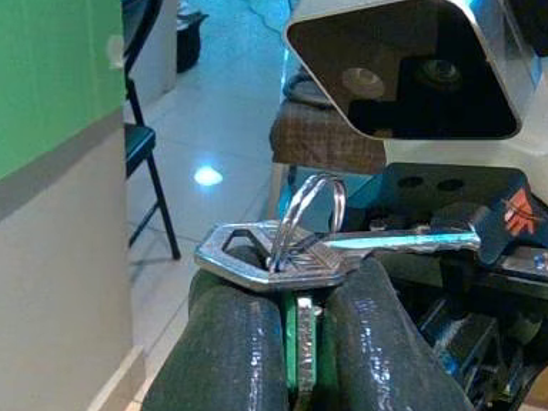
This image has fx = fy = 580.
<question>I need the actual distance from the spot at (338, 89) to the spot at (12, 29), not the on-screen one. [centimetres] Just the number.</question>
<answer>52.7</answer>
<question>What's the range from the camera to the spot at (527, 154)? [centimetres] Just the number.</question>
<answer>14.9</answer>
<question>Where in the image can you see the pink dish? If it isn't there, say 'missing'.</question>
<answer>missing</answer>
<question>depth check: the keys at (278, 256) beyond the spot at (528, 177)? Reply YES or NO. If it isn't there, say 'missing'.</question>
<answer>NO.</answer>
